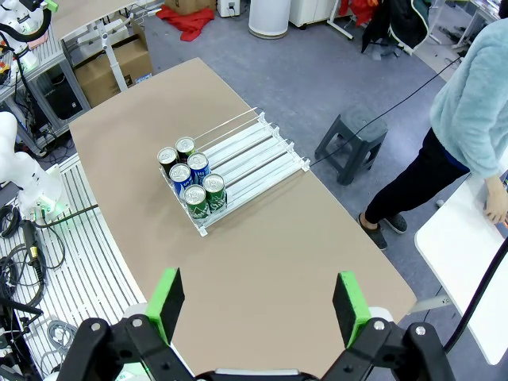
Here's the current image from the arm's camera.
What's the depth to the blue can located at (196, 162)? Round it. Around 69 centimeters.
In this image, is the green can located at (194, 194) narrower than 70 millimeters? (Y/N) Y.
